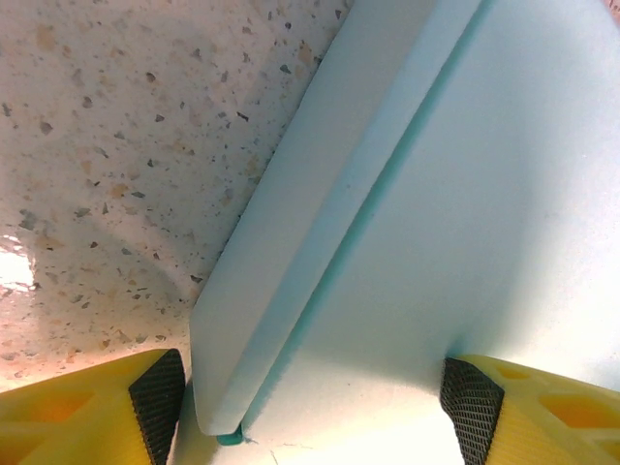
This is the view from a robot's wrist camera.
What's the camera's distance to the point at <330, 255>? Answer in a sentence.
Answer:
The point at <330, 255> lies at roughly 0.066 m from the camera.
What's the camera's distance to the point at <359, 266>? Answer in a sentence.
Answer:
The point at <359, 266> lies at roughly 0.070 m from the camera.
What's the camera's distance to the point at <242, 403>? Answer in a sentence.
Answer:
The point at <242, 403> lies at roughly 0.071 m from the camera.
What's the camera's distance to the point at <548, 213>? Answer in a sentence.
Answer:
The point at <548, 213> lies at roughly 0.085 m from the camera.
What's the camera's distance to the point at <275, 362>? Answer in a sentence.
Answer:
The point at <275, 362> lies at roughly 0.071 m from the camera.
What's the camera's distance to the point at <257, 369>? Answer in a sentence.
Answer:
The point at <257, 369> lies at roughly 0.069 m from the camera.
